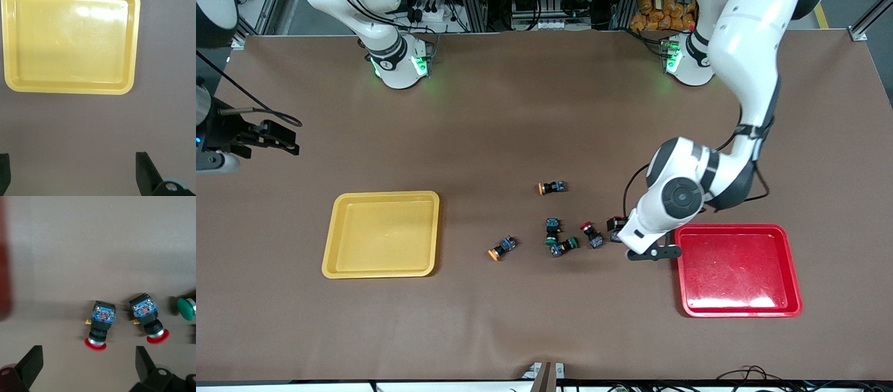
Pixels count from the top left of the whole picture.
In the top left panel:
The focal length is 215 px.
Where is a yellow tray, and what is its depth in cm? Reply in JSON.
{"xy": [69, 38], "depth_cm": 55.4}
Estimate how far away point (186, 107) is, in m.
0.595
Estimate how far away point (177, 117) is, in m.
0.602
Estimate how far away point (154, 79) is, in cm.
57.8
